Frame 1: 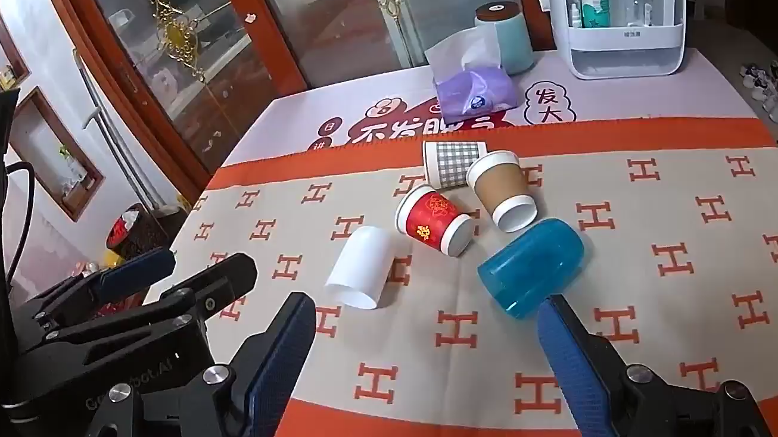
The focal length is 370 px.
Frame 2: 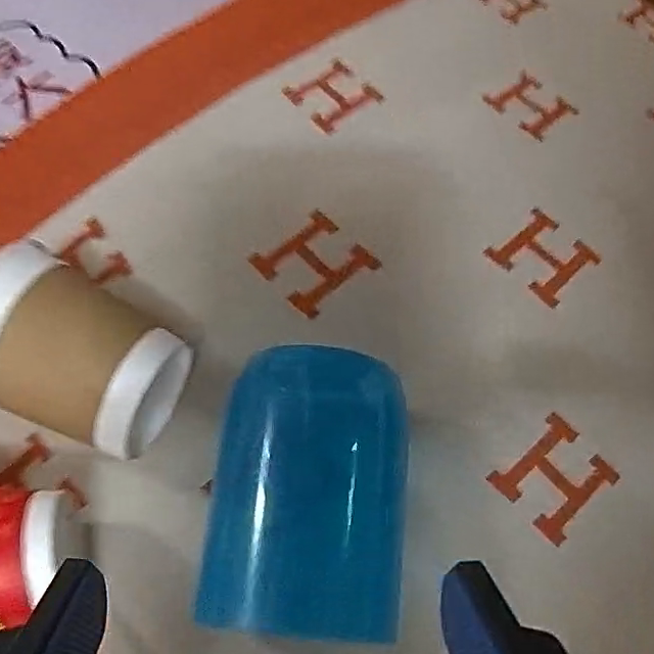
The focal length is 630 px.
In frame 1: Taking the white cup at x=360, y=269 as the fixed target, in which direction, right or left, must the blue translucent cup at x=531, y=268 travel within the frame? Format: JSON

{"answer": "left"}

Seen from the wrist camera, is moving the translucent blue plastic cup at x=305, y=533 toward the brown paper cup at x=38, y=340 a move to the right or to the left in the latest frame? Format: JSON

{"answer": "left"}

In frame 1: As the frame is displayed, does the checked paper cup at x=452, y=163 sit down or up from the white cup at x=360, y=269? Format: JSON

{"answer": "up"}

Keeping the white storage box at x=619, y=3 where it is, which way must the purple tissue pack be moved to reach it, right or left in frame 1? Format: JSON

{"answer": "right"}

